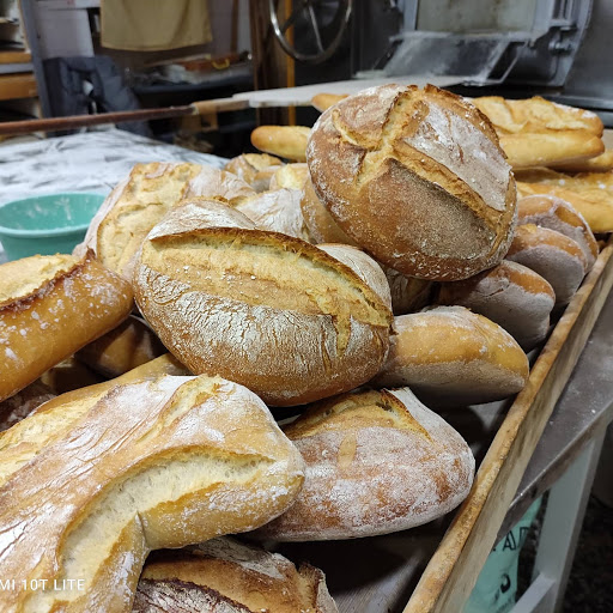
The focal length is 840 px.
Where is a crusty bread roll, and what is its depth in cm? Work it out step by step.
Location: (261, 308)
Edges: (139, 258), (383, 358)
Size in pixels = sqrt((383 - 139)**2 + (358 - 258)**2) = 264 px
Physical size ~ 23.0 cm
Distance = focal length * physical size / size in pixels = 840 * 23.0 / 264 = 73.2 cm
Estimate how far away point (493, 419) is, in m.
0.90
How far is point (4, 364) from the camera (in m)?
0.73
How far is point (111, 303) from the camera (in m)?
0.82
